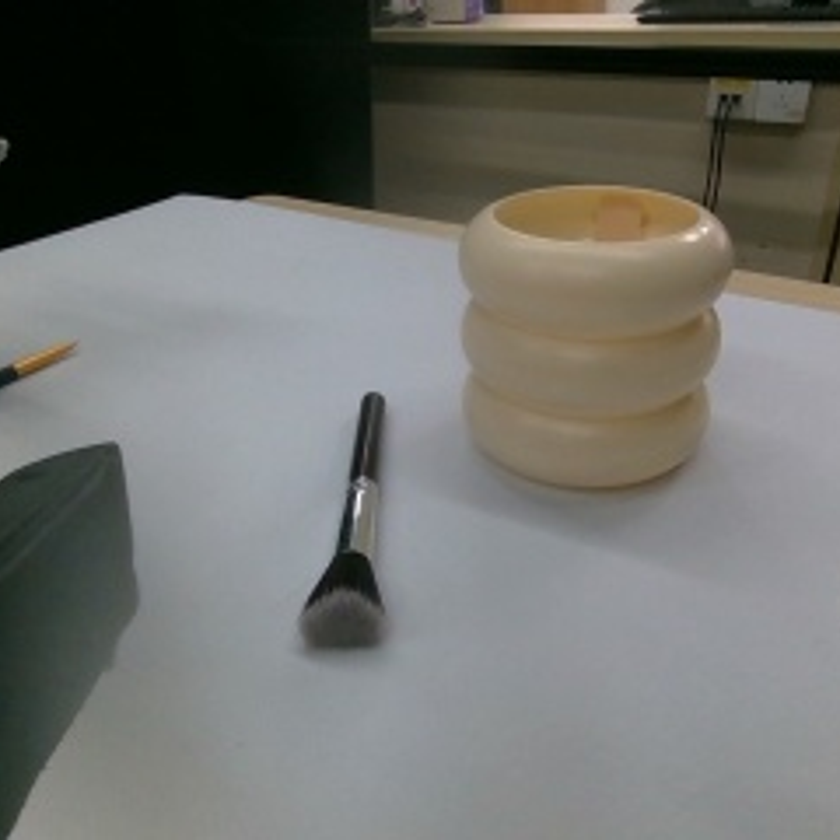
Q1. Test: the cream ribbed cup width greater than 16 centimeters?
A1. No.

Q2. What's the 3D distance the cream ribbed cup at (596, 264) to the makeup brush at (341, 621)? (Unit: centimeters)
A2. 14.3 centimeters.

